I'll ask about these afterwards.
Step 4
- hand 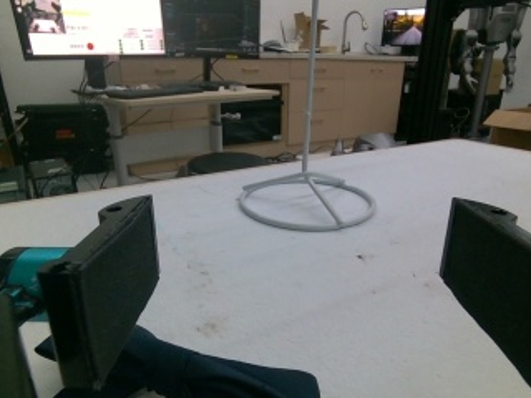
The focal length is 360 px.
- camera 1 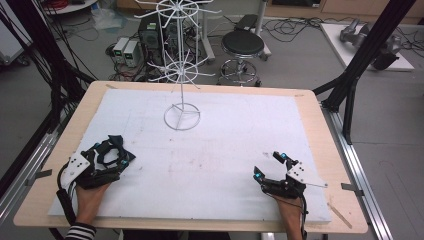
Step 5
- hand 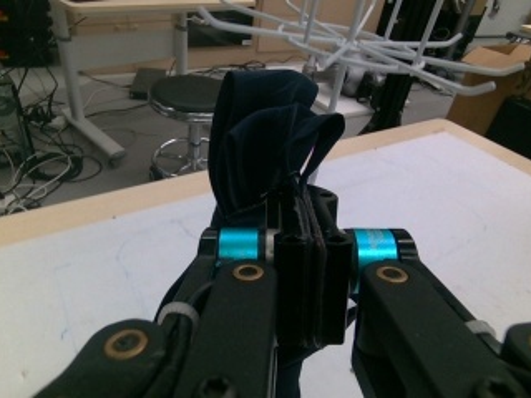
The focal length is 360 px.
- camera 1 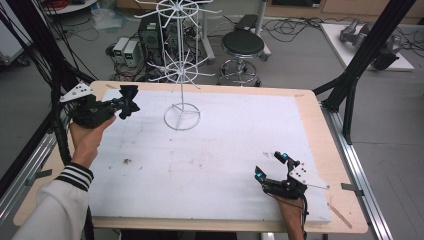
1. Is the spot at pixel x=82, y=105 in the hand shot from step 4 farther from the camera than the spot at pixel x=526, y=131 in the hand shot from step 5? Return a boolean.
True
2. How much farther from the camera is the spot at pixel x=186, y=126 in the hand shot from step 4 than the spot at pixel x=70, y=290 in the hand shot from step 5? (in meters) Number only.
1.717
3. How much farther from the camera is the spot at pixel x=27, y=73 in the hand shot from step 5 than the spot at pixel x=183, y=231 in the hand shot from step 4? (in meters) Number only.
1.867
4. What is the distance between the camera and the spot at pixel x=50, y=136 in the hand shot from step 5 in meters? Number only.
1.646
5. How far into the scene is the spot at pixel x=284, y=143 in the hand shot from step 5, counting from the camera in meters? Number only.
0.124
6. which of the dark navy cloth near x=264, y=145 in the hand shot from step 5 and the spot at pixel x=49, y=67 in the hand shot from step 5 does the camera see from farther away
spot at pixel x=49, y=67 in the hand shot from step 5
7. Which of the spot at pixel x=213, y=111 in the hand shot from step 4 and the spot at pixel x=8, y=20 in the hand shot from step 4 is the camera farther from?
spot at pixel x=8, y=20 in the hand shot from step 4
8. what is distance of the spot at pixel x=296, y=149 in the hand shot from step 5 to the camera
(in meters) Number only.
0.129
